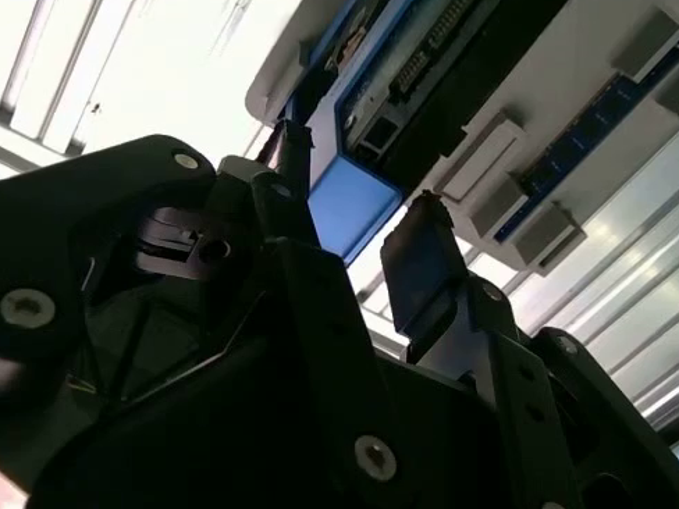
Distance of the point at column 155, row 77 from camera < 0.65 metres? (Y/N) Y
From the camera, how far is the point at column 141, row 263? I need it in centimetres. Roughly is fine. 10 centimetres
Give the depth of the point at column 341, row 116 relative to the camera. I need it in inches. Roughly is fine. 6 inches
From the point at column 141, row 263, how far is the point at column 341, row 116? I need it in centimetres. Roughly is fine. 8 centimetres
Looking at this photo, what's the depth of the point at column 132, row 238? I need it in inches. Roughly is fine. 4 inches
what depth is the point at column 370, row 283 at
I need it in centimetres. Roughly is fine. 37 centimetres
